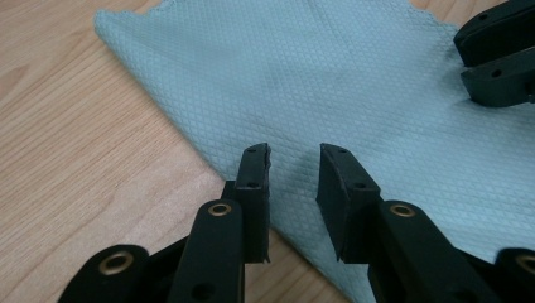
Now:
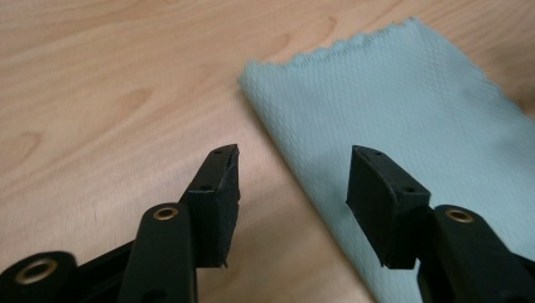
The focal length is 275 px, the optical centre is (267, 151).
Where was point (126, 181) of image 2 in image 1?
[10, 146]
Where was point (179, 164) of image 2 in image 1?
[56, 122]
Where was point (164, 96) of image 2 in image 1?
[40, 68]
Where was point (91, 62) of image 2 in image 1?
out of view
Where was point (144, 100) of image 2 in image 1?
[22, 76]
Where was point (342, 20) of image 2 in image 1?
out of view
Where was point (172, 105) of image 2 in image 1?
[47, 74]
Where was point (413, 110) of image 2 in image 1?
[279, 20]
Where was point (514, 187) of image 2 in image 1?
[384, 65]
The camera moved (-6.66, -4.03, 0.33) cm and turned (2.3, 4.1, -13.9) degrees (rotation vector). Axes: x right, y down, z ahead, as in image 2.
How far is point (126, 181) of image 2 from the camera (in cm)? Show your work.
Same point in image 1: (10, 146)
Lens distortion: small
Without the rotation = (10, 146) rotated by (-2.3, -4.1, 13.9) degrees = (-20, 89)
Disparity in x = -20 − 126 = -146 px
Pixels from centre = -20 − 267 = -287 px
Depth = (focal length × move right − pixels from centre × move ahead) / disparity = (275 × (-6.66) − (-287) × 0.33) / (-146) = (-1831.5 − (-94.71)) / (-146) = -1736.79 / (-146) = 11.9 cm
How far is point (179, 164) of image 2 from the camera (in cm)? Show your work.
Same point in image 1: (56, 122)
Lens distortion: small
Without the rotation = (56, 122) rotated by (-2.3, -4.1, 13.9) degrees = (38, 77)
Disparity in x = 38 − 179 = -141 px
Pixels from centre = 38 − 267 = -229 px
Depth = (focal length × move right − pixels from centre × move ahead) / disparity = (275 × (-6.66) − (-229) × 0.33) / (-141) = (-1831.5 − (-75.57)) / (-141) = -1755.93 / (-141) = 12.5 cm
